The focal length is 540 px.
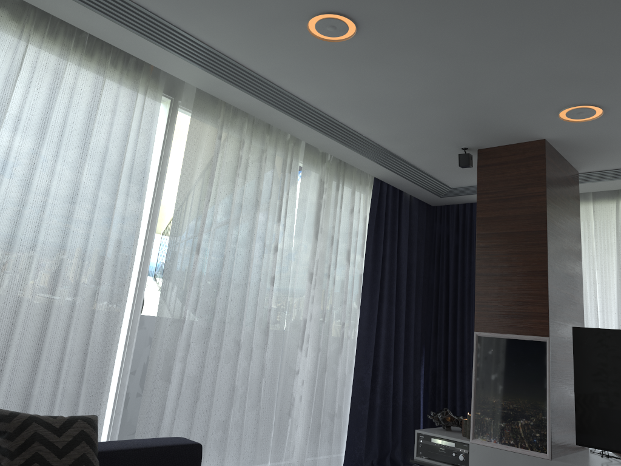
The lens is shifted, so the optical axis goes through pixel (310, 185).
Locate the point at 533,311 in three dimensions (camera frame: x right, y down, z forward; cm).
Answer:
(146, 82, 349)

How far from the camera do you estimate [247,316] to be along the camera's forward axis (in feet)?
12.3

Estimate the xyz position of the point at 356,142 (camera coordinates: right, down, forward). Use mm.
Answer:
(358, -331, 4191)

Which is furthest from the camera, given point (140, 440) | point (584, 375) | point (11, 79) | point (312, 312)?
point (312, 312)

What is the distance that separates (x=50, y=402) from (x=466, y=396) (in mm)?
3704

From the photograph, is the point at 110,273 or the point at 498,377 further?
the point at 498,377

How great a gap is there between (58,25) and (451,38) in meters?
2.15

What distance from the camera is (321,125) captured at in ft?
12.9

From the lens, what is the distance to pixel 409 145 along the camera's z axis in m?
4.15

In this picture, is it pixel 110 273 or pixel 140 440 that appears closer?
pixel 140 440

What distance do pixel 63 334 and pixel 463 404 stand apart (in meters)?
3.77

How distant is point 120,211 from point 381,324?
2715 mm

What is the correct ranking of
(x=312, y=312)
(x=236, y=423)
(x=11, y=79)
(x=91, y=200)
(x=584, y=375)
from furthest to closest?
(x=312, y=312) → (x=236, y=423) → (x=584, y=375) → (x=91, y=200) → (x=11, y=79)

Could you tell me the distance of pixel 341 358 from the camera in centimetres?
438

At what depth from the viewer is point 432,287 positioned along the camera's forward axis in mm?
5580

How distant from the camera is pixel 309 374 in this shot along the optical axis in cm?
415

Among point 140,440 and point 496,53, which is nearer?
point 140,440

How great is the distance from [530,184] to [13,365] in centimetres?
332

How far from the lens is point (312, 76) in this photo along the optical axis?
3224 mm

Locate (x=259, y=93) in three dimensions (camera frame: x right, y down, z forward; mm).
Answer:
(-338, -602, 3529)

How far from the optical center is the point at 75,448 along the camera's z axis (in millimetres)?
2066

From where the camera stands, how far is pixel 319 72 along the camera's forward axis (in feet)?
10.4

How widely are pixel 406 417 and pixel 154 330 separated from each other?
2.93 meters
